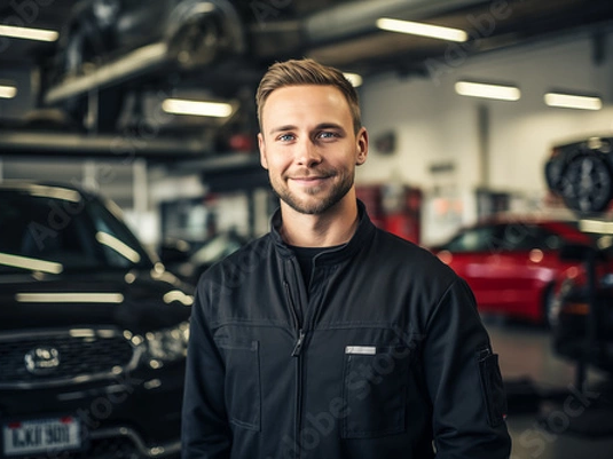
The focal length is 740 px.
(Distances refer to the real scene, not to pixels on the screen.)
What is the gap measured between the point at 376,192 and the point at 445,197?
6.21 feet

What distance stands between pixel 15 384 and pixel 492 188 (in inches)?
576

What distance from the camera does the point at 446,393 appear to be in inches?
58.5

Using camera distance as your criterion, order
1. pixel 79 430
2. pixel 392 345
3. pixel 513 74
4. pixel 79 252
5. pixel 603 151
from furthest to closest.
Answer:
pixel 513 74
pixel 603 151
pixel 79 252
pixel 79 430
pixel 392 345

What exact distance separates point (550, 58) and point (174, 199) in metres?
8.35

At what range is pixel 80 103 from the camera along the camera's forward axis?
9948 mm

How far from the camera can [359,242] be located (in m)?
1.61

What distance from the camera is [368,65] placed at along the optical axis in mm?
10186

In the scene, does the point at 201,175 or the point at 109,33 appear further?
the point at 201,175

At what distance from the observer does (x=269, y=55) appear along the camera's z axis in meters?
7.16

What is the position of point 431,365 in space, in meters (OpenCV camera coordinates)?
(0.26, 0.28, 1.53)

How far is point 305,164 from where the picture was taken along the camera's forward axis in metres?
1.54

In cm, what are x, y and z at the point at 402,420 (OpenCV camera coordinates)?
(20, 39, 151)

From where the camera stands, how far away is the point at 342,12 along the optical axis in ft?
21.7

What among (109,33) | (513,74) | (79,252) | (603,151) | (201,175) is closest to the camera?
(79,252)

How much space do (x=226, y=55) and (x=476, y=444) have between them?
6.08 metres

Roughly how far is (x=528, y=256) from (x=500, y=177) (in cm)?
763

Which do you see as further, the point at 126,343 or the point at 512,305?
the point at 512,305

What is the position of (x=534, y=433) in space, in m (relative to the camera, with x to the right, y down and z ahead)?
(1.35, 1.21, 4.40)

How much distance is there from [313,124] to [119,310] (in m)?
1.65

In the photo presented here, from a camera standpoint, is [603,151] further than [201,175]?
No

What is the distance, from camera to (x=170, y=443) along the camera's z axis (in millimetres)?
2745

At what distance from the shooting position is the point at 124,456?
2683 mm
